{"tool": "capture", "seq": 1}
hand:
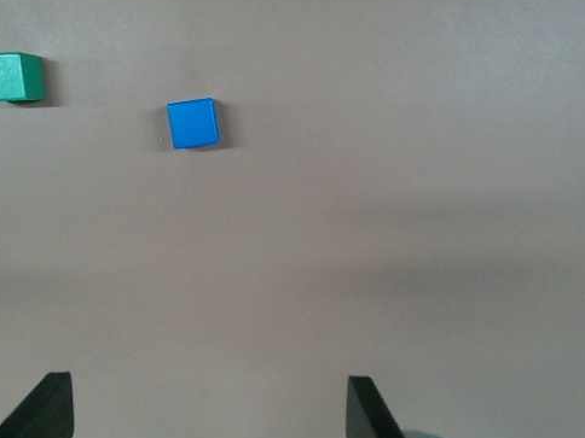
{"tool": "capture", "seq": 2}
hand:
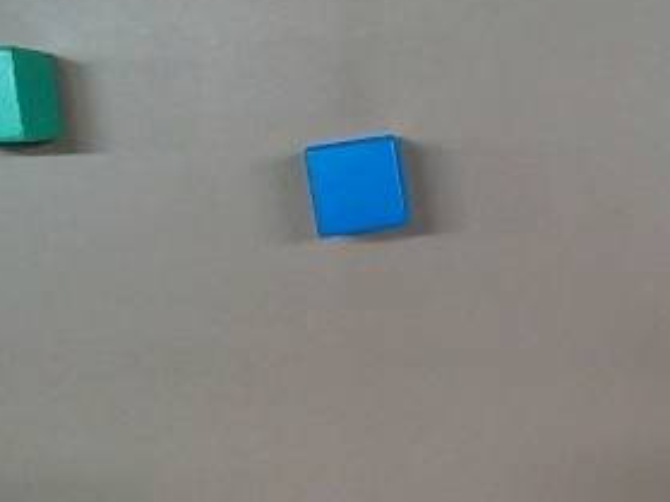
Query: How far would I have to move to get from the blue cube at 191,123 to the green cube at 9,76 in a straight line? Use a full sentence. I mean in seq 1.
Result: The distance of the blue cube at 191,123 from the green cube at 9,76 is about 200 millimeters.
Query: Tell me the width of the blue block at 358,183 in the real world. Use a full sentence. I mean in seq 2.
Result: The estimated width of the blue block at 358,183 is 55 millimeters.
